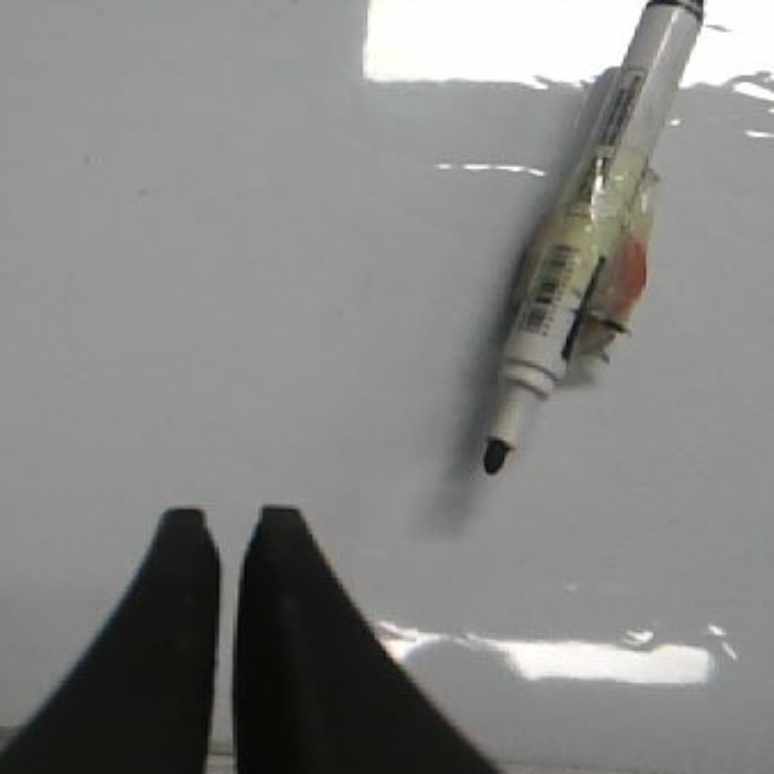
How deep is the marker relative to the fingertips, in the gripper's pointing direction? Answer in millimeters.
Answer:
151
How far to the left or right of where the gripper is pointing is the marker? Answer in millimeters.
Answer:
right by 85
